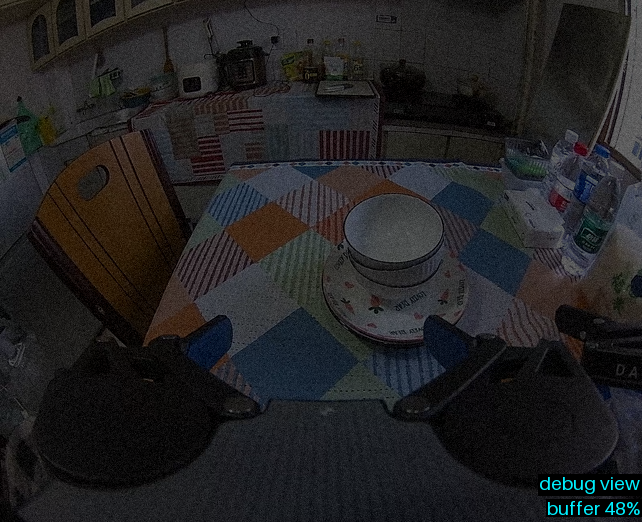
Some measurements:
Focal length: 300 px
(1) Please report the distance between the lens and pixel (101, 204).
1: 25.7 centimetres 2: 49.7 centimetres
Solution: 2
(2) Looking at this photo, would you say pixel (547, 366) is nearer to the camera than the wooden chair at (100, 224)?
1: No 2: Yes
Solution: 2
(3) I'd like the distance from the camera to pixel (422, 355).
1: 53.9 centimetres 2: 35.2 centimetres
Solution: 2
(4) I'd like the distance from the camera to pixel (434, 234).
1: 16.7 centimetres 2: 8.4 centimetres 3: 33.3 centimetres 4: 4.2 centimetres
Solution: 3
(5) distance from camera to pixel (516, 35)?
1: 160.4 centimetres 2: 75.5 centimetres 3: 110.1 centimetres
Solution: 3
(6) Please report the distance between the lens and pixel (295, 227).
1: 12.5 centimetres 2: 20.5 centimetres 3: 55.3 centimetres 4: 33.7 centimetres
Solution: 3
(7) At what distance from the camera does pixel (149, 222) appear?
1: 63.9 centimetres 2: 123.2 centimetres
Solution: 1
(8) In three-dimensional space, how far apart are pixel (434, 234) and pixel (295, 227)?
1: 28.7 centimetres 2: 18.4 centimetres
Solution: 1
